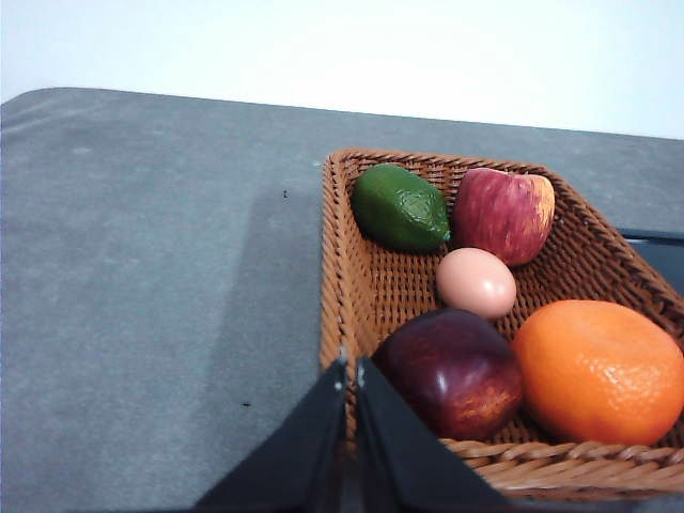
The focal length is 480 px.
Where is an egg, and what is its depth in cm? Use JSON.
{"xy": [476, 282], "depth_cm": 28.9}
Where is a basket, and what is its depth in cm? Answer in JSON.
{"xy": [342, 267], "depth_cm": 25.5}
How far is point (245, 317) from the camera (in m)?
0.311
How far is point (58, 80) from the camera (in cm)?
66.1
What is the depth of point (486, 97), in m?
0.715
